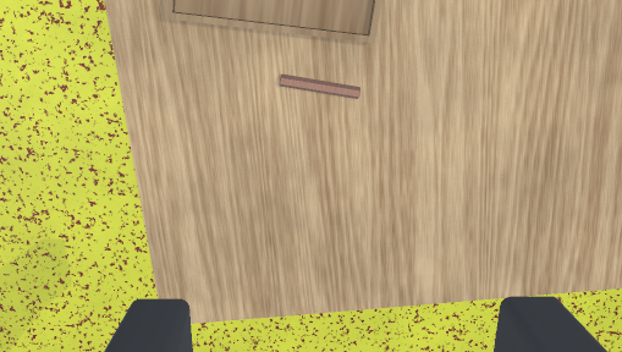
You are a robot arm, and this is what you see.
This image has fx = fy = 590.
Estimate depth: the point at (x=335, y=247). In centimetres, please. 40.8
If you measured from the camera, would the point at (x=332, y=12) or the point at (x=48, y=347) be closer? point at (x=332, y=12)
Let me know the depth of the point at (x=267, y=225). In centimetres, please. 40.0
